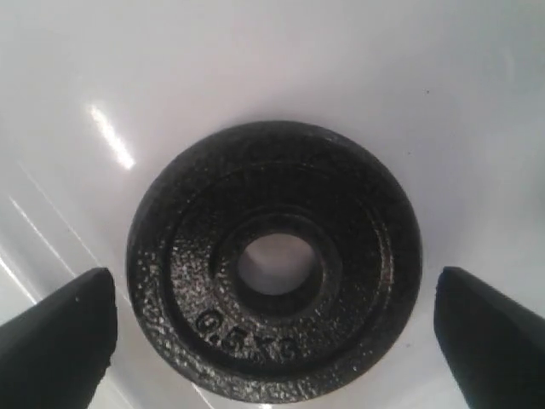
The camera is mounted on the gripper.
Would the hand remain short of the black plate seen at (274, 260) following a 10 millimeters forward move along its axis?
=> Yes
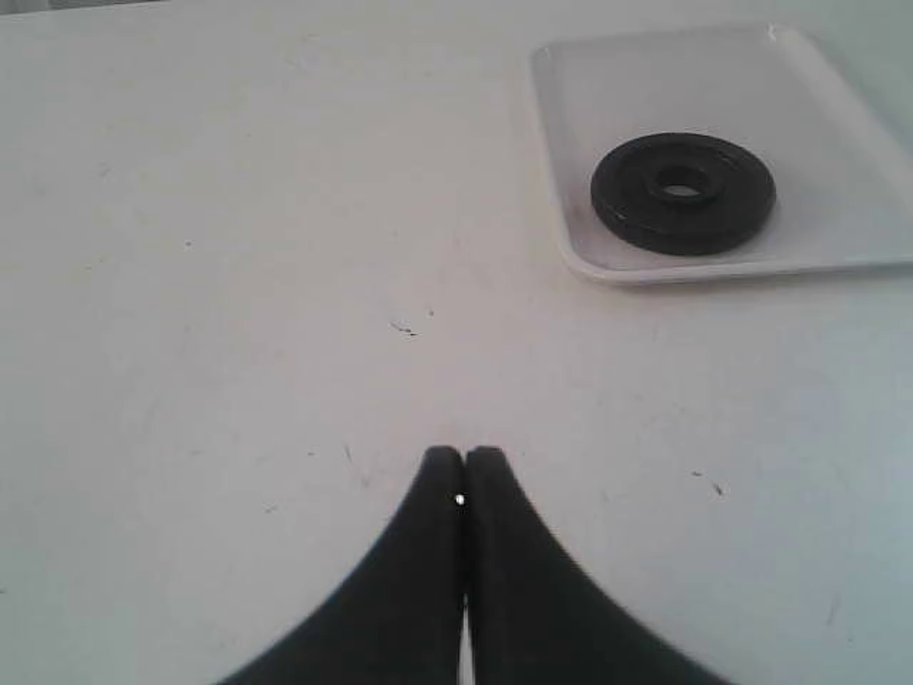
Would the hand remain short of the black plate seen at (684, 193) following a 100 millimeters forward move along its axis?
=> Yes
